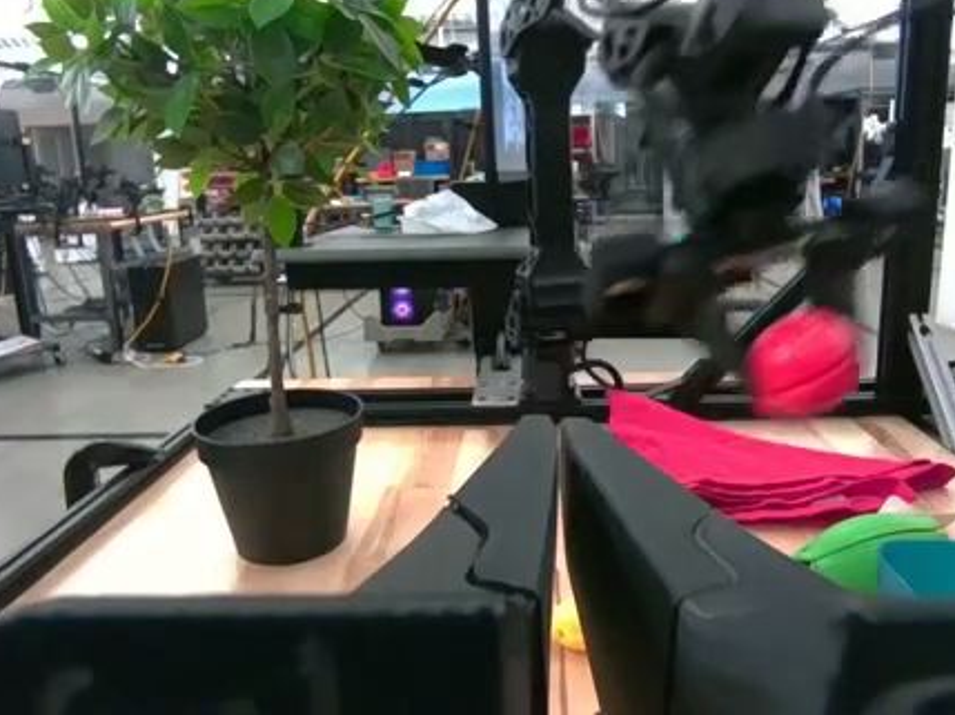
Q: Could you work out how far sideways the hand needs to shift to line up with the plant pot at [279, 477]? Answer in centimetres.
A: left 15.6 cm
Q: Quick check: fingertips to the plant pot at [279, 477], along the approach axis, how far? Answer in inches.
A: 13.0 in
